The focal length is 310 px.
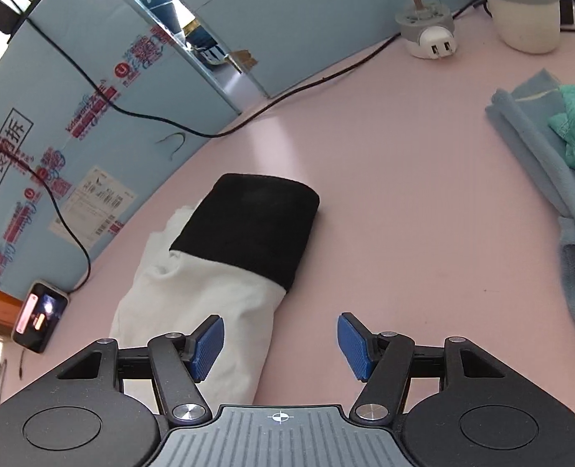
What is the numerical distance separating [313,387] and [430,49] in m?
0.282

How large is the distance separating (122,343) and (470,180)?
0.989 ft

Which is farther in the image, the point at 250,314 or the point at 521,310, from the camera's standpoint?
the point at 250,314

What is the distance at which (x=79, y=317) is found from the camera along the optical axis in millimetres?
366

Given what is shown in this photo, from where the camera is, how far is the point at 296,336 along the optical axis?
19.1cm

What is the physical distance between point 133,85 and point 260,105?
0.148 meters

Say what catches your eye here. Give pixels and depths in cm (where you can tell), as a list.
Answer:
- black cable (323, 80)
- white garment (197, 291): 21.5 cm
- grey-blue cloth (552, 191)
- phone (41, 316): 38.6 cm
- white plug adapter (431, 41): 21.4 cm

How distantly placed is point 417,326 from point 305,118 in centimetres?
21.9

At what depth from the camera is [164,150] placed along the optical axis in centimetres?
34.7

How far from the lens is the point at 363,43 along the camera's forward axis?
0.961 ft

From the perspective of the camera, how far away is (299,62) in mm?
307

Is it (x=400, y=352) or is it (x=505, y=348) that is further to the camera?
(x=505, y=348)

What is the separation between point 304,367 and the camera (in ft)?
0.578

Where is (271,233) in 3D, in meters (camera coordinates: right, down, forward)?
(-0.010, 0.000, 0.201)

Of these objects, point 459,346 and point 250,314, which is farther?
point 250,314

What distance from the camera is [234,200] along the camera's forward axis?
219 millimetres

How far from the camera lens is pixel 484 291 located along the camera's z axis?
0.143 meters

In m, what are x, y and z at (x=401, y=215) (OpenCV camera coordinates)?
(0.073, -0.012, 0.192)
